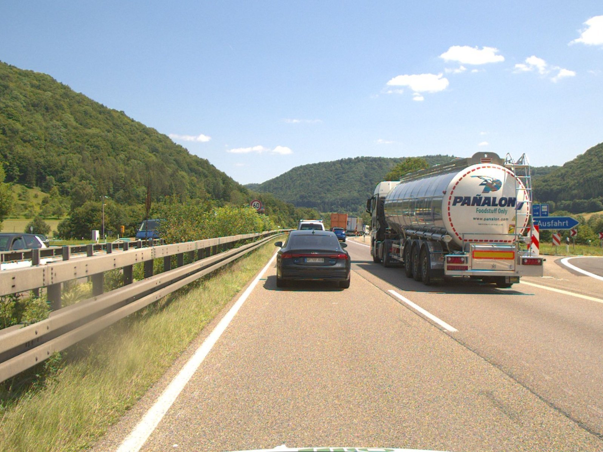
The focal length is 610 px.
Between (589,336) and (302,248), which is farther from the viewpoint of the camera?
(302,248)

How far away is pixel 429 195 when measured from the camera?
17.2 metres

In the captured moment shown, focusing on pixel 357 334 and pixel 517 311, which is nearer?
pixel 357 334

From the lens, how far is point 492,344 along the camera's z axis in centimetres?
801

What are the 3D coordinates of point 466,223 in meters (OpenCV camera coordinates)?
(4.01, -0.04, 14.74)

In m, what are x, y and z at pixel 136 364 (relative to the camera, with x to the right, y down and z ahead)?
(-1.65, 1.32, 6.11)

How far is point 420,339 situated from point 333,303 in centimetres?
410

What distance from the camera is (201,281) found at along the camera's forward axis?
13461mm

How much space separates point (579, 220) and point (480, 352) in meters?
43.1

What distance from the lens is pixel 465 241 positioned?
590 inches

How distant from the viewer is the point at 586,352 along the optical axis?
7.47 metres

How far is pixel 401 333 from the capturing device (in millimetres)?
8788

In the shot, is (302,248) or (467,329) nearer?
(467,329)

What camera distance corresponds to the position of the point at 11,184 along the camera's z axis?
2291 inches

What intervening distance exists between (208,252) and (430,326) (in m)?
8.64

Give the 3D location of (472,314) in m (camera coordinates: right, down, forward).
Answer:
(3.01, 1.49, 10.69)

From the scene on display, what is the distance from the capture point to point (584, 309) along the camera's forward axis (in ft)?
37.7

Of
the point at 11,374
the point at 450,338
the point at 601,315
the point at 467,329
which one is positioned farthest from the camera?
the point at 601,315

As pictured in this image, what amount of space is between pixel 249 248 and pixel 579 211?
3141 centimetres

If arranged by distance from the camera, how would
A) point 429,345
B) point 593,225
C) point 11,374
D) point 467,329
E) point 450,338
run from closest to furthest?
point 11,374 → point 429,345 → point 450,338 → point 467,329 → point 593,225

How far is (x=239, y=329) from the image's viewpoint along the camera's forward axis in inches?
352

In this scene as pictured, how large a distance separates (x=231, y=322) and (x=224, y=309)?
1.47 metres

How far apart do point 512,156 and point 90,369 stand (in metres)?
12.3
